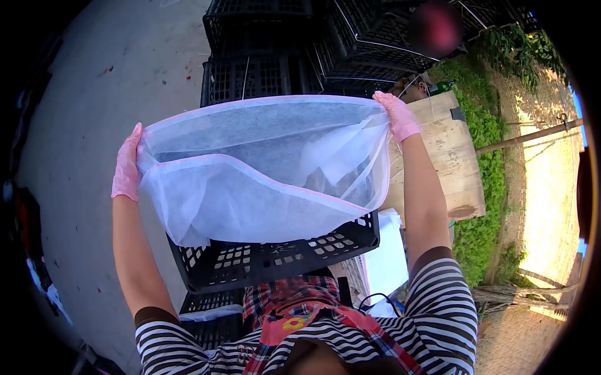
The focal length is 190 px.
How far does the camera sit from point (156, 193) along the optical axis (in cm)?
29.6

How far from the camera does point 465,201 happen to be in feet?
2.656

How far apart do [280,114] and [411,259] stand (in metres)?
0.348

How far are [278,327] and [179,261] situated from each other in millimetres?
246

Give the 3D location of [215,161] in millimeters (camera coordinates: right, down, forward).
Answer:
(-163, -67, 350)

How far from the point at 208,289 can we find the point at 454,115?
1.385 metres

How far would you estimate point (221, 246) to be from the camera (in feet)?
1.989

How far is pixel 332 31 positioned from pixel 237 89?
52.6 centimetres

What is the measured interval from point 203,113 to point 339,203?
0.324m

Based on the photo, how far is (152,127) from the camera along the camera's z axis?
298 mm

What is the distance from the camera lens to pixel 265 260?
0.458 m

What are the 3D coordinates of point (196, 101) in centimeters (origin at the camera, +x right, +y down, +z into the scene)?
(-68.3, -62.7, 104.6)

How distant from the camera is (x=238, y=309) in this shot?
26.17 inches

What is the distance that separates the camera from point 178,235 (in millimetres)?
330

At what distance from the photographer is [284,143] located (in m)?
0.435

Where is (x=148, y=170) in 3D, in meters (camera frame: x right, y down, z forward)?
(-0.289, -0.047, 0.286)

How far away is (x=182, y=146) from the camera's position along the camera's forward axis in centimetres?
32.1

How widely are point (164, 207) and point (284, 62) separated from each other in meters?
0.917
